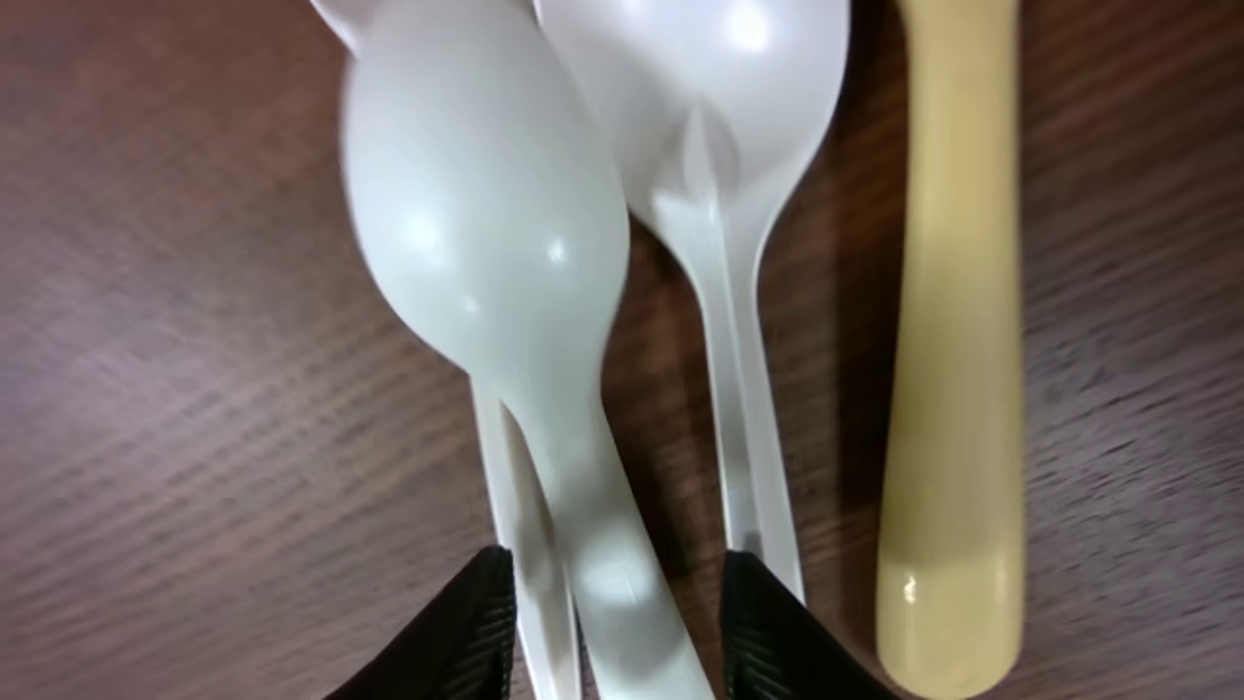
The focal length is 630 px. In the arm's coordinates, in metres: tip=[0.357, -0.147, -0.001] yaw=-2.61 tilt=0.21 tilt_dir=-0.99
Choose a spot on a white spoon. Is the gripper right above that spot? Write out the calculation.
White spoon: at (706, 74)
Going straight down, the gripper lands at: (615, 571)
Offset right in the picture ~ 0.012 m
Offset up in the picture ~ 0.072 m
Picture right, in the arm's axes = (cos(yaw), sin(yaw)) = (cos(-2.61), sin(-2.61)) = (-0.862, -0.507)
Picture up, in the arm's axes = (-sin(yaw), cos(yaw)) = (0.507, -0.862)
Move = offset right * picture right + offset up * picture up = 0.012 * (-0.862, -0.507) + 0.072 * (0.507, -0.862) = (0.026, -0.068) m
Goal = tip + move = (0.357, -0.147) + (0.026, -0.068) = (0.383, -0.215) m
Distance to move = sqrt(0.026**2 + (-0.068)**2) = 0.073 m
Lined up (within 0.02 m)? 0.073 >= 0.02, so no
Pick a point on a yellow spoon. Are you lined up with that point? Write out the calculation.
Yellow spoon: at (953, 508)
Going straight down, the gripper lands at: (615, 571)
Offset right in the picture ~ 0.051 m
Offset up in the picture ~ 0.012 m
Picture right, in the arm's axes = (cos(yaw), sin(yaw)) = (cos(-2.61), sin(-2.61)) = (-0.862, -0.507)
Picture up, in the arm's axes = (-sin(yaw), cos(yaw)) = (0.507, -0.862)
Move = offset right * picture right + offset up * picture up = 0.051 * (-0.862, -0.507) + 0.012 * (0.507, -0.862) = (-0.038, -0.036) m
Goal = tip + move = (0.357, -0.147) + (-0.038, -0.036) = (0.319, -0.183) m
Distance to move = sqrt((-0.038)**2 + (-0.036)**2) = 0.052 m
Lined up (within 0.02 m)? 0.052 >= 0.02, so no
